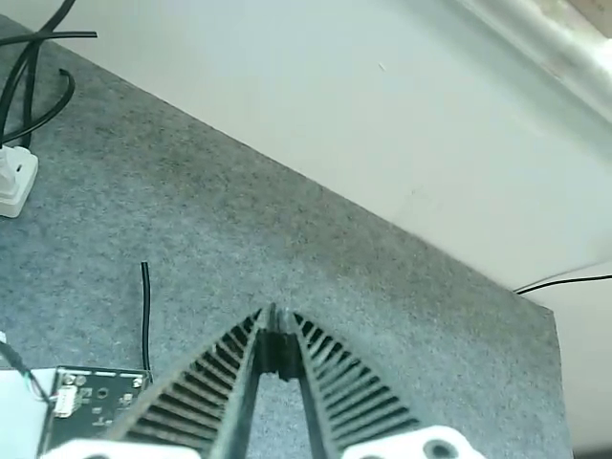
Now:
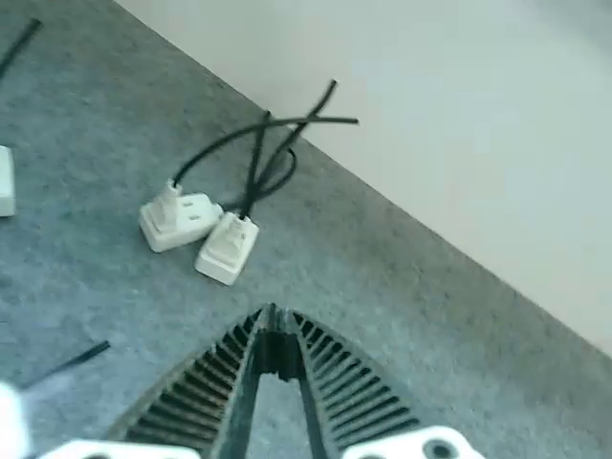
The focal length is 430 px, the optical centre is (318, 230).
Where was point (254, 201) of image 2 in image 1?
[33, 130]
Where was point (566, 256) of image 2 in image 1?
[346, 145]
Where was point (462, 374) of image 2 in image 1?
[267, 259]
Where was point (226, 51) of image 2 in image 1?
out of view
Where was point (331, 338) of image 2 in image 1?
on the gripper
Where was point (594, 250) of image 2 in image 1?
[364, 136]
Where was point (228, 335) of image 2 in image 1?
on the gripper
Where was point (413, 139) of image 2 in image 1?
[191, 49]
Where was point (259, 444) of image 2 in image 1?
[67, 351]
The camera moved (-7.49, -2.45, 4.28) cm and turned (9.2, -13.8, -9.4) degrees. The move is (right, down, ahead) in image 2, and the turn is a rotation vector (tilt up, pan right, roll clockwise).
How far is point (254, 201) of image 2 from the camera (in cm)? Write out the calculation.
In image 1: (33, 130)
Lens distortion: small
With the camera's turn undone = (33, 130) rotated by (-9.2, 13.8, 9.4) degrees = (181, 177)
Parallax in x = 181 − 254 = -73 px
Pixels from centre = 181 − 318 = -137 px
Depth = (focal length × move right − pixels from centre × move ahead) ÷ parallax = (430 × (-7.49) − (-137) × 4.28) ÷ (-73) = (-3220.7 − (-586.36)) ÷ (-73) = -2634.34 ÷ (-73) = 36.1 cm
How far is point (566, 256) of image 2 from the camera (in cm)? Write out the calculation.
In image 1: (346, 145)
Lens distortion: small
With the camera's turn undone = (346, 145) rotated by (-9.2, 13.8, 9.4) degrees = (461, 227)
Parallax in x = 461 − 566 = -105 px
Pixels from centre = 461 − 318 = 143 px
Depth = (focal length × move right − pixels from centre × move ahead) ÷ parallax = (430 × (-7.49) − 143 × 4.28) ÷ (-105) = (-3220.7 − 612.04) ÷ (-105) = -3832.74 ÷ (-105) = 36.5 cm
